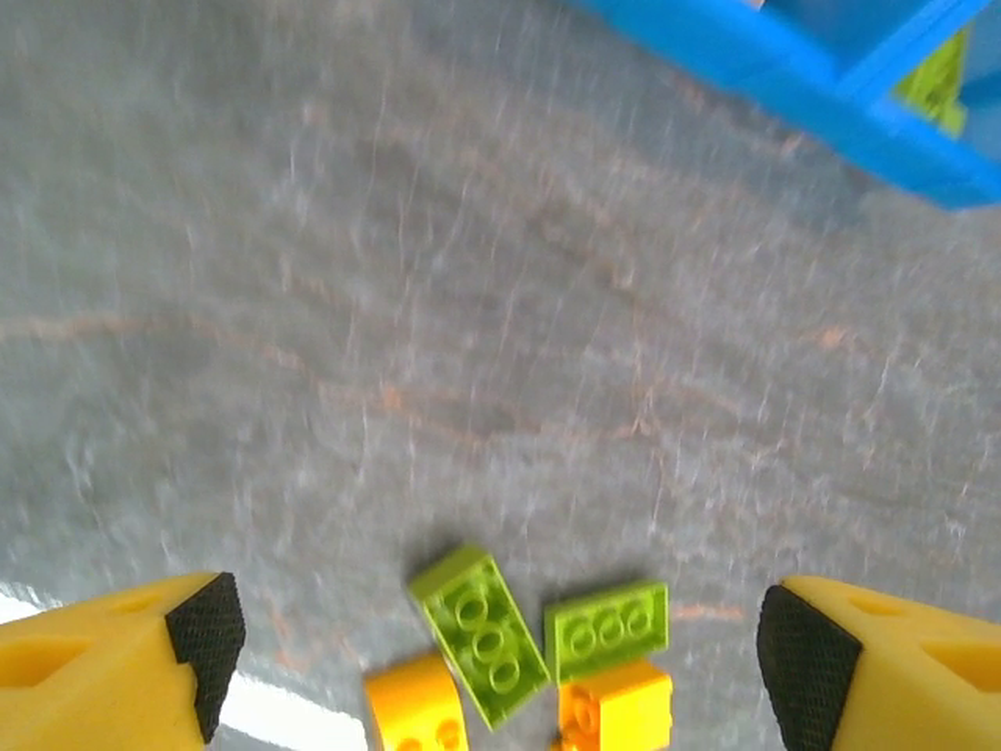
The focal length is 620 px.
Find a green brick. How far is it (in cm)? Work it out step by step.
Position in the image: (463, 598)
Endpoints: (444, 560), (521, 703)
Size in pixels = sqrt((521 - 444)^2 + (703 - 560)^2) = 162 px
Actual size: about 6.6 cm
Depth = focal length * actual size / size in pixels = 620 * 6.6 / 162 = 25.3 cm
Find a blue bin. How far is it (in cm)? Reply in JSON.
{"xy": [821, 63], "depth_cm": 25.8}
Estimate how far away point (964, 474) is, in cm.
44.3
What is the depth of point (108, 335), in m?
0.191
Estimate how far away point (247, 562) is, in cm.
21.4
